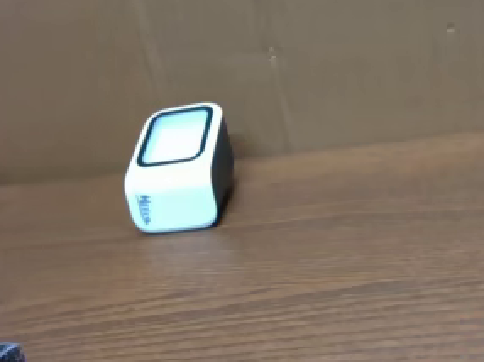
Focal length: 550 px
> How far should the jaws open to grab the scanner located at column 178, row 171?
4.2 inches
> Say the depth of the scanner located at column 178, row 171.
20.5 inches
